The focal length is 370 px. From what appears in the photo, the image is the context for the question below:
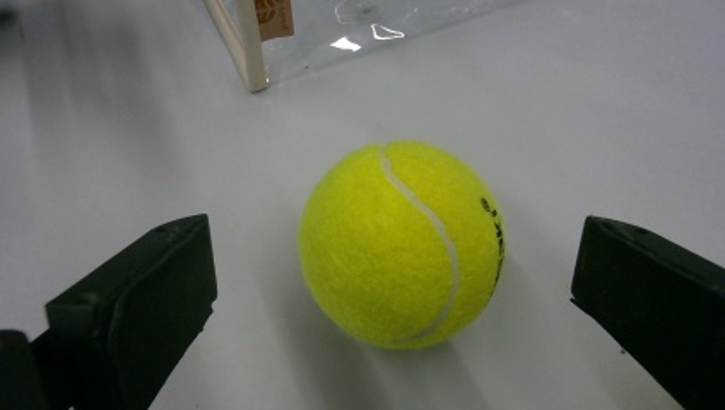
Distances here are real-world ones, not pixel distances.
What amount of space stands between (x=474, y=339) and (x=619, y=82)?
0.17 meters

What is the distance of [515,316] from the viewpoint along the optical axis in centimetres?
14.4

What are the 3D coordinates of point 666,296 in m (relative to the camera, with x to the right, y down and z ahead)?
(0.057, 0.017, 0.070)

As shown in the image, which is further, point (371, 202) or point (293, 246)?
point (293, 246)

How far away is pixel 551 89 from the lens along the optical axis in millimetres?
202

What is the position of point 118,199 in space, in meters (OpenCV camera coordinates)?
(-0.116, -0.003, 0.176)

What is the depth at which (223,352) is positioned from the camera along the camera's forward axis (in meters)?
0.14

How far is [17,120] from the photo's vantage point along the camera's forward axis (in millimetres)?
202

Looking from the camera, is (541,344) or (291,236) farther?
(291,236)

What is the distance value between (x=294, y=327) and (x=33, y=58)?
23.6 cm

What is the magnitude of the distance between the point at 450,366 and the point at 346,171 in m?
0.08

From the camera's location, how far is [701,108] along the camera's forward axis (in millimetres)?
192

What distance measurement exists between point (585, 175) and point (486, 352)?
9.8cm

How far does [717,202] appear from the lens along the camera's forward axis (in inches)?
6.52

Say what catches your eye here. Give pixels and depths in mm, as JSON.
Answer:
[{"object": "ball", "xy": [402, 245], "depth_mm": 92}]

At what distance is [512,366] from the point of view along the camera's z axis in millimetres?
136

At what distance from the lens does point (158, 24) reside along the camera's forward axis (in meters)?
0.24

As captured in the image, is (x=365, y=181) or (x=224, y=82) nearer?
(x=365, y=181)
